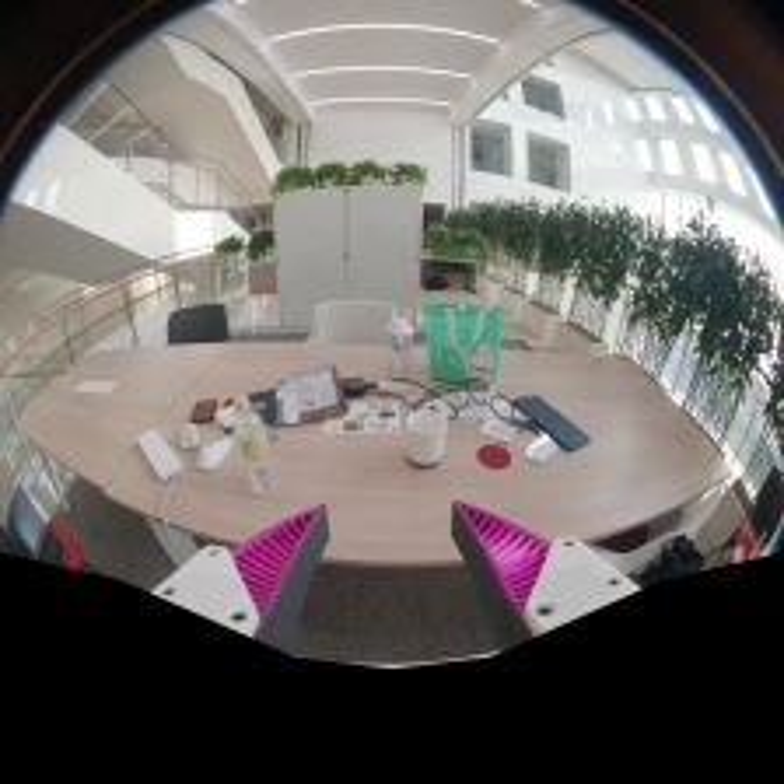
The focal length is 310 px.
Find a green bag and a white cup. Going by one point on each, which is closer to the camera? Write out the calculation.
Green bag: pixel (463, 341), depth ≈ 97.5 cm
White cup: pixel (425, 432), depth ≈ 64.1 cm
Comparison: 64.1 < 97.5
Closer to the camera: white cup
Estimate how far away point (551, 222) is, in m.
3.104
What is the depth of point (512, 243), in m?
4.100
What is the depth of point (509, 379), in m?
1.090
